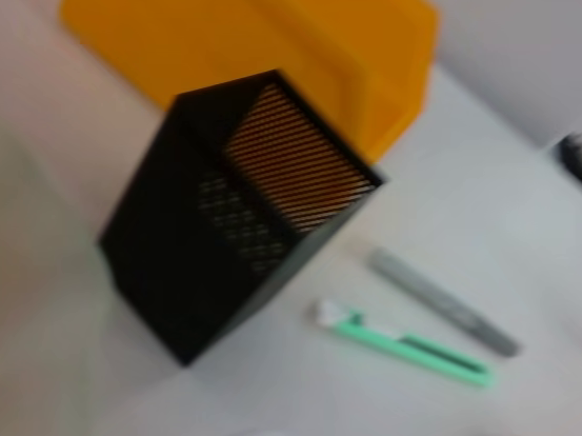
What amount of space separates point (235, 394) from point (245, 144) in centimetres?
11.9

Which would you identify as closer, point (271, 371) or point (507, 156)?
point (271, 371)

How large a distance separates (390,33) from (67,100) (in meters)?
0.214

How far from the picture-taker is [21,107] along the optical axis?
341 mm

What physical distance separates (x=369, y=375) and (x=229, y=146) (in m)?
0.146

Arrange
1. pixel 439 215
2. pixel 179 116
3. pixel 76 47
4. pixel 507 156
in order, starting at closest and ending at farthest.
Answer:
pixel 179 116, pixel 76 47, pixel 439 215, pixel 507 156

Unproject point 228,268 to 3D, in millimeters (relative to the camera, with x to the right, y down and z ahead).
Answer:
(-25, 20, 253)

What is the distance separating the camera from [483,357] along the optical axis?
0.410 meters

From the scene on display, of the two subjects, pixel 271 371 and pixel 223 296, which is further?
pixel 271 371

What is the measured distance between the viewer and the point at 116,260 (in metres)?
0.291

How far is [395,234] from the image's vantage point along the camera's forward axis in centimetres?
44.4

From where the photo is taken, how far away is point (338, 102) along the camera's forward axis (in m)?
0.333

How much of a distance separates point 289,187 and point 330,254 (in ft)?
0.329

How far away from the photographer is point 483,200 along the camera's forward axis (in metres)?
0.535

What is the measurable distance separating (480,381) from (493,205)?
0.191m

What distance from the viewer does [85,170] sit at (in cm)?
33.7

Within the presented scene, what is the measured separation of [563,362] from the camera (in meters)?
0.450

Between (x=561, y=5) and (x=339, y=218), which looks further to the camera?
(x=561, y=5)

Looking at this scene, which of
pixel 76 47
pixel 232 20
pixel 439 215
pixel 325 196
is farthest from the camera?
pixel 439 215

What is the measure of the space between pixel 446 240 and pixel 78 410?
301mm

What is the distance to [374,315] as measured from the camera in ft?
1.254

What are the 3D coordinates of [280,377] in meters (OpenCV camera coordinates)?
(-0.005, 0.080, 0.320)

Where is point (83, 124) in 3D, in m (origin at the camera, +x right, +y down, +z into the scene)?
(-0.115, -0.052, 0.357)
